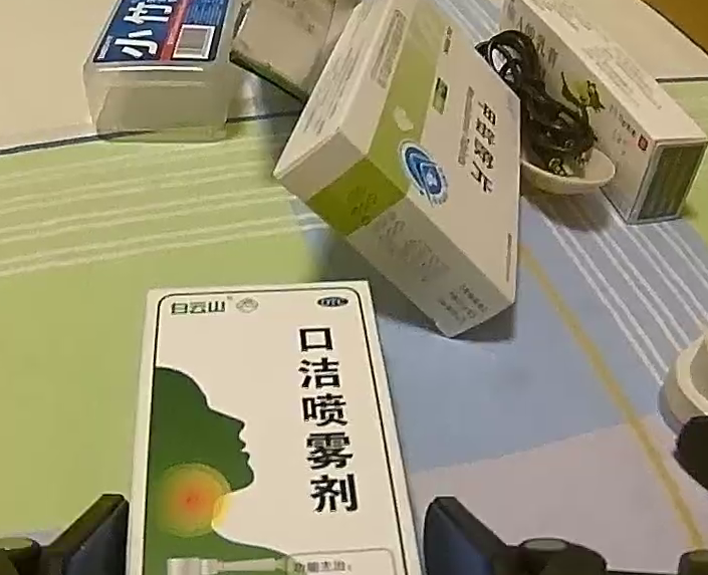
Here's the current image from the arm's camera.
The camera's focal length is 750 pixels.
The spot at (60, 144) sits 11 in from the camera.
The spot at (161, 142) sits 11 in from the camera.
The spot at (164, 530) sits 5 in from the camera.
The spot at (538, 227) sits 10 in from the camera.
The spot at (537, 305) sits 9 in from the camera.
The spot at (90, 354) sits 8 in from the camera.
